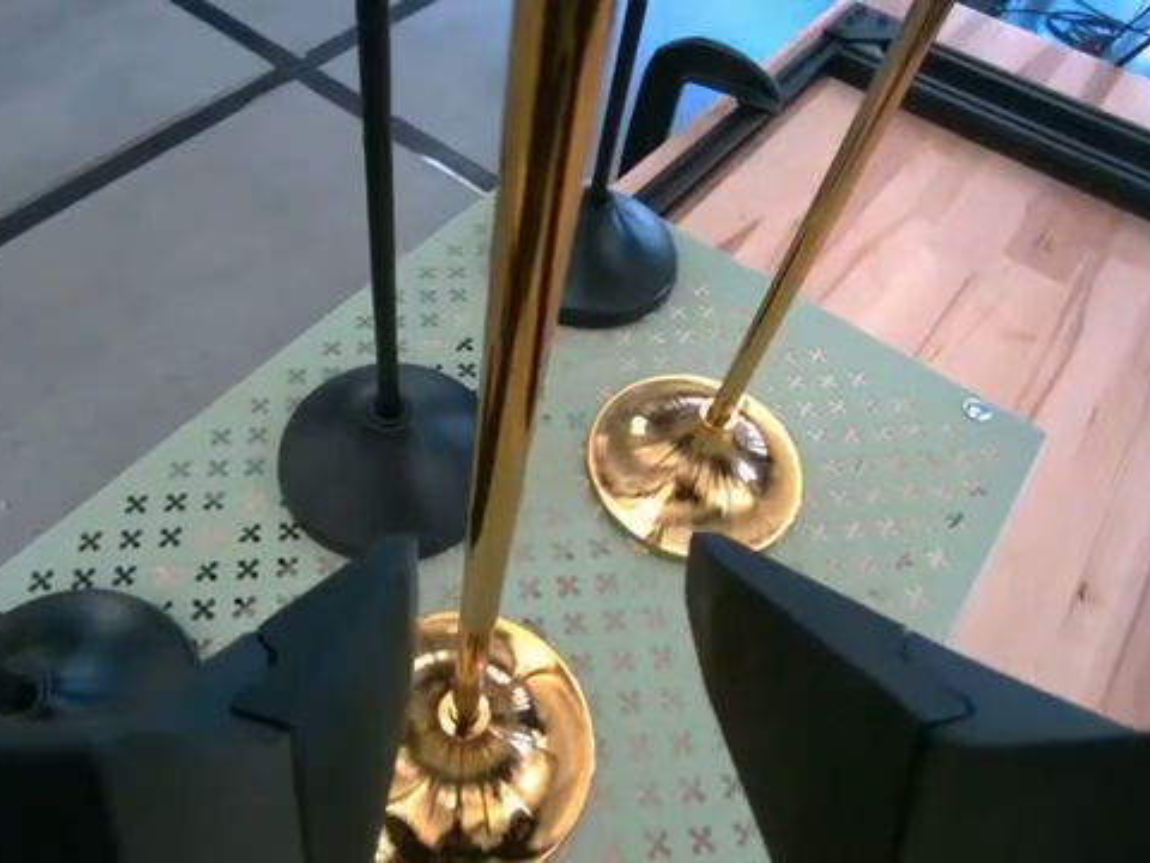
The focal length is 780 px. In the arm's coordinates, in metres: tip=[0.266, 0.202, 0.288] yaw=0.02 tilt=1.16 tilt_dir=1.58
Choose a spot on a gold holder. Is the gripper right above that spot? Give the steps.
Gold holder: at (691, 447)
Spot straight below the gripper: (558, 574)
Gap right in the image ≈ 0.054 m
Gap up in the image ≈ 0.106 m
Image right, in the arm's axes = (cos(yaw), sin(yaw)) = (cos(0.02), sin(0.02)) = (1.000, 0.020)
Image up, in the arm's axes = (-sin(yaw), cos(yaw)) = (-0.020, 1.000)
Move = gap right × image right + gap up × image up = 0.054 × (1.000, 0.020) + 0.106 × (-0.020, 1.000) = (0.052, 0.107) m
New position = tip + move = (0.266, 0.202) + (0.052, 0.107) = (0.318, 0.309) m
Distance to move = √(0.052² + 0.107²) = 0.119 m
Lined up (within 0.02 m)? 0.119 ≥ 0.02, so no
